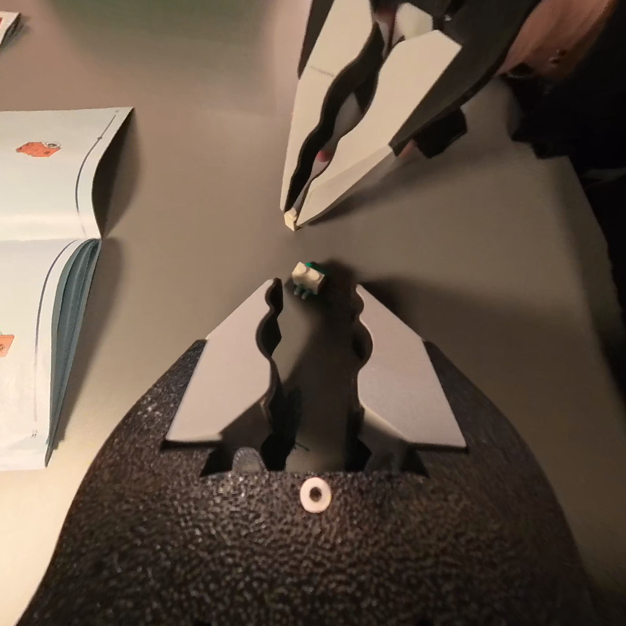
Question: Hey, which is nearer the camera, the spot at (553, 390) or the spot at (496, 175)?
Answer: the spot at (553, 390)

Question: Estimate, in the real 3D scene, the distance from the spot at (441, 403) to the spot at (496, 175). (in centimeters)
Answer: around 19.0 cm

Question: Estimate the distance between the camera and the spot at (161, 391). (in centimeters)
Answer: around 7.4 cm

